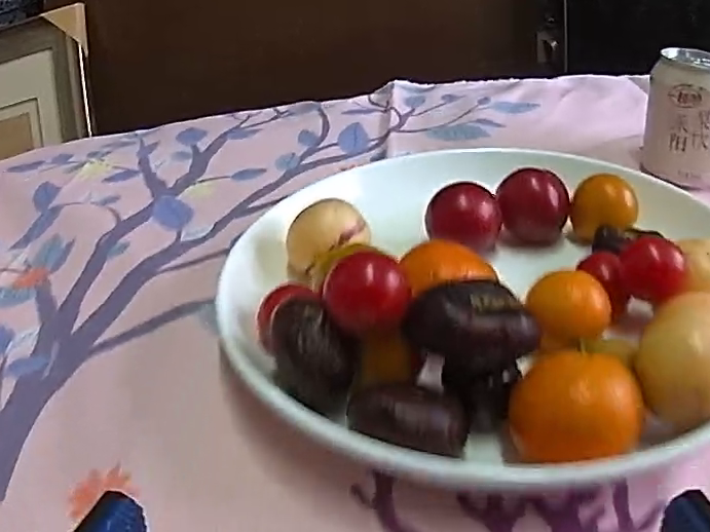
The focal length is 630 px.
Question: How far is the drink can from me, looking through this camera (inches)? Number only.
Answer: 14.3

Question: So which is further, the yellow fruit at 694,372 or the plate?
Answer: plate

Question: gripper aperture needed for the red tomato at 368,293 (inches)? Number only.
Answer: 1.1

Question: Please report the distance between the lens and the red tomato at 368,293. I need it in inches. Number only.
Answer: 8.3

